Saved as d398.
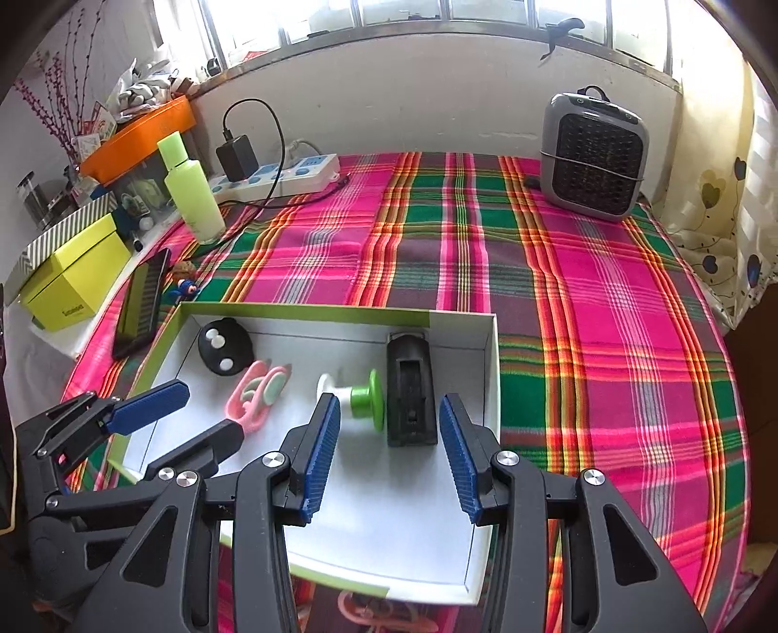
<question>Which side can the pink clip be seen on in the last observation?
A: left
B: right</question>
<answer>A: left</answer>
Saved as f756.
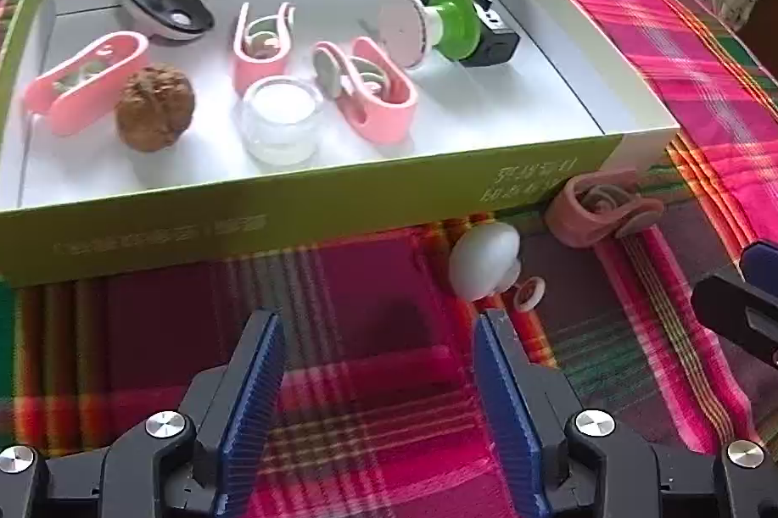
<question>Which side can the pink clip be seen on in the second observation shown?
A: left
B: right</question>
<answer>B: right</answer>
